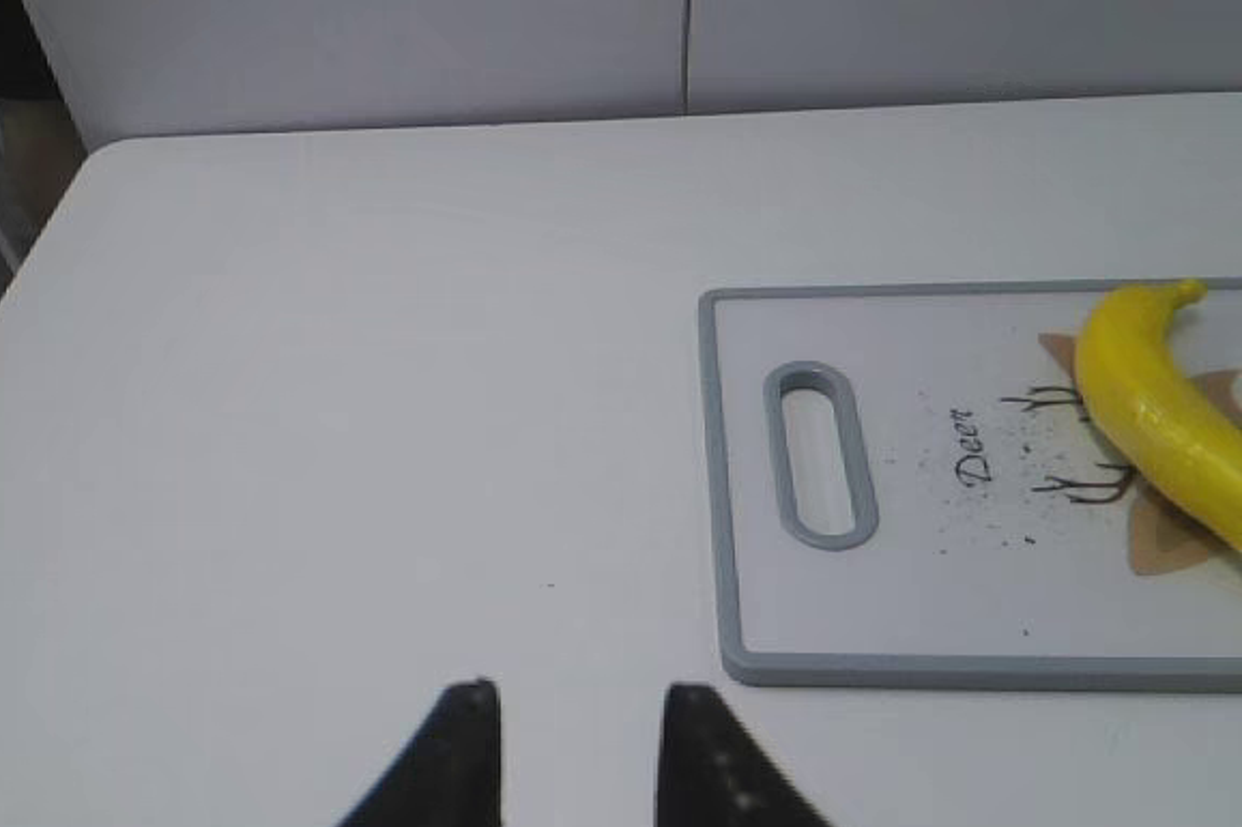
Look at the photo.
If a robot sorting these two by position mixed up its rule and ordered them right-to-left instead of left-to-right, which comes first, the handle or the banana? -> the banana
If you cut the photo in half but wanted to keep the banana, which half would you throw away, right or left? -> left
